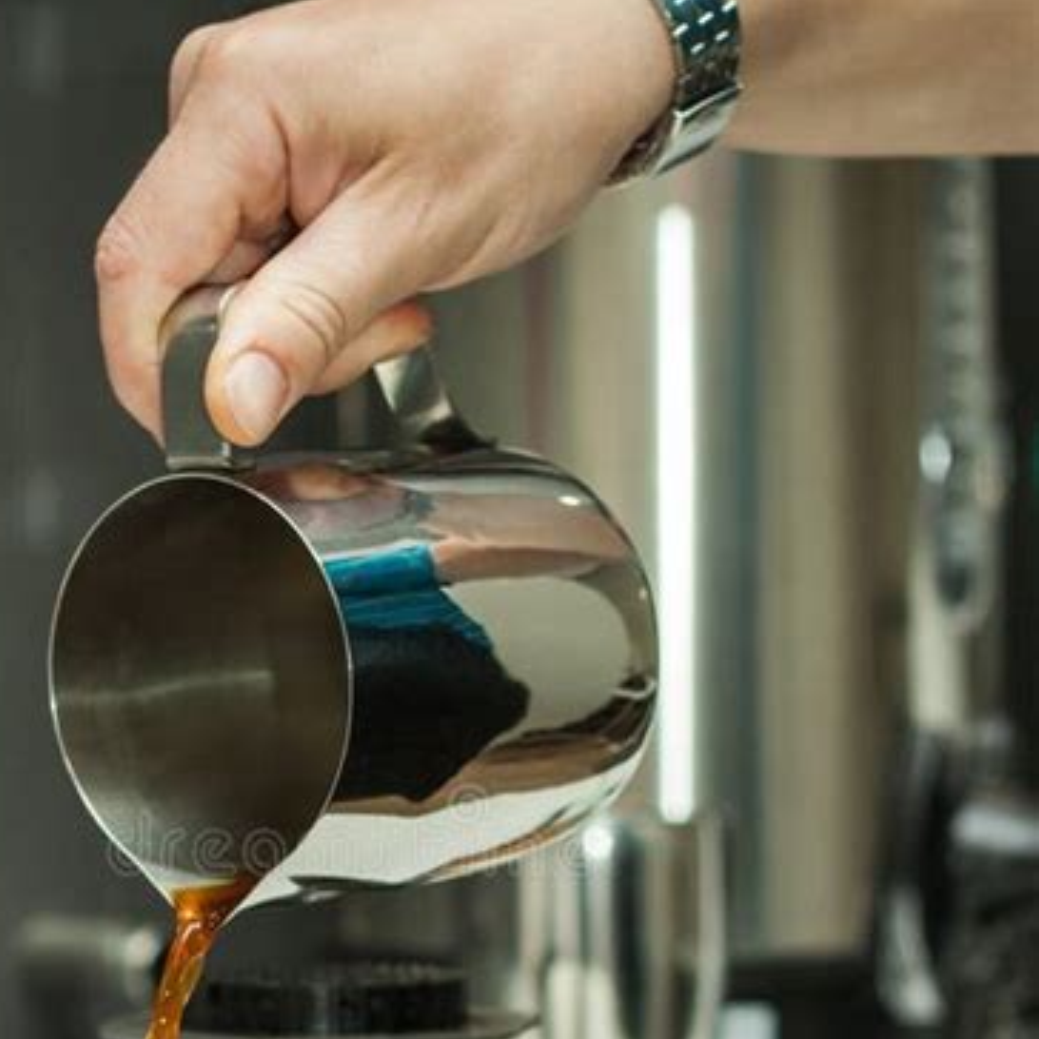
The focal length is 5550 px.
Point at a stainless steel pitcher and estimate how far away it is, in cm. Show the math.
Position in the image: (349, 649)
Edges: (52, 655), (652, 643)
Size in pixels = √((652 - 52)² + (655 - 643)²) = 600 px
Actual size ≈ 11.9 cm
Distance = focal length · actual size / size in pixels = 5550 · 11.9 / 600 = 110.1 cm
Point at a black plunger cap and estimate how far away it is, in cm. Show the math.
Position in the image: (335, 1000)
Edges: (189, 1009), (463, 994)
Size in pixels = √((463 - 189)² + (1009 - 994)²) = 274 px
Actual size ≈ 5.9 cm
Distance = focal length · actual size / size in pixels = 5550 · 5.9 / 274 = 119.5 cm
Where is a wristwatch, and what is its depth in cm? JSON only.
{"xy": [675, 4], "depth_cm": 119.9}
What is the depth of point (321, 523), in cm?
106.8
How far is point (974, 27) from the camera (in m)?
1.302
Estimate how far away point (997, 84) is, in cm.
132.2
